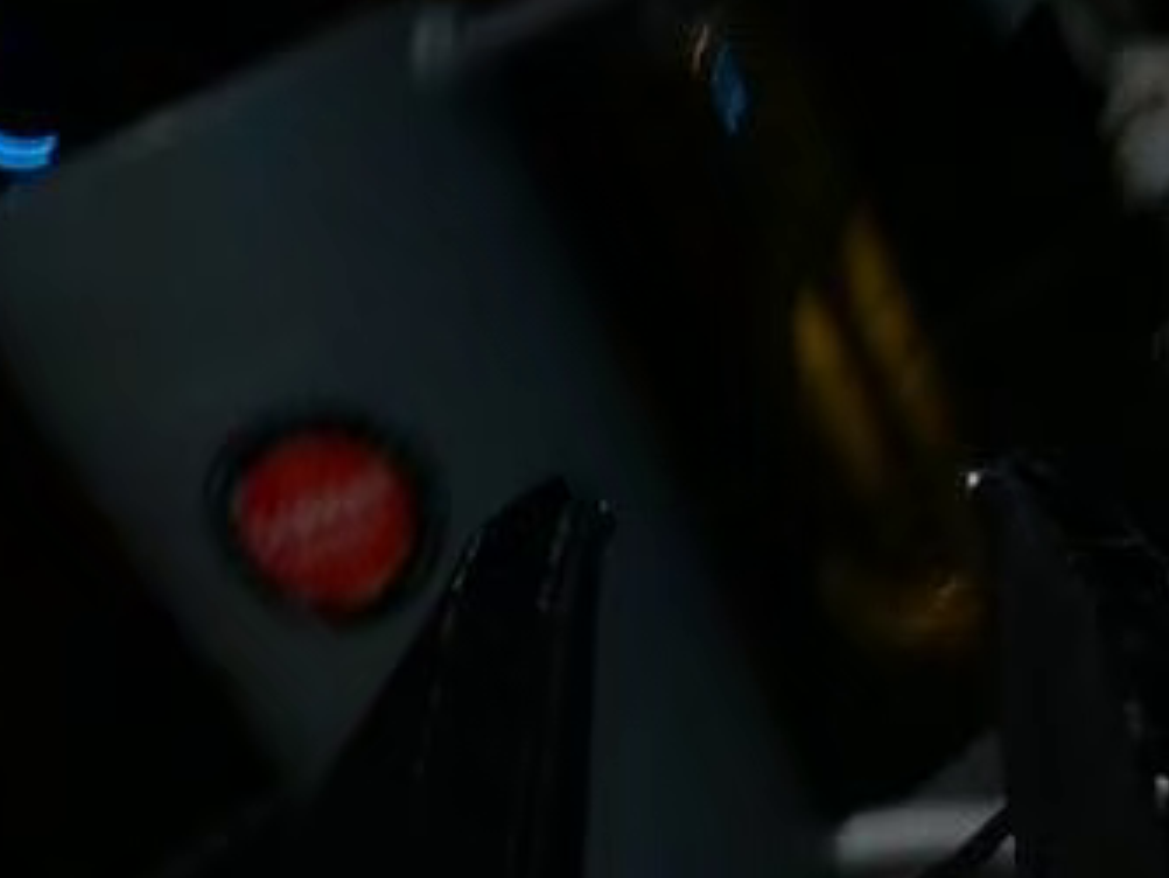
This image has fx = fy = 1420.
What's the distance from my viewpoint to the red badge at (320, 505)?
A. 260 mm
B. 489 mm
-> A
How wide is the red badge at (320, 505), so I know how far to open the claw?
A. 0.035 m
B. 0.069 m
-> A
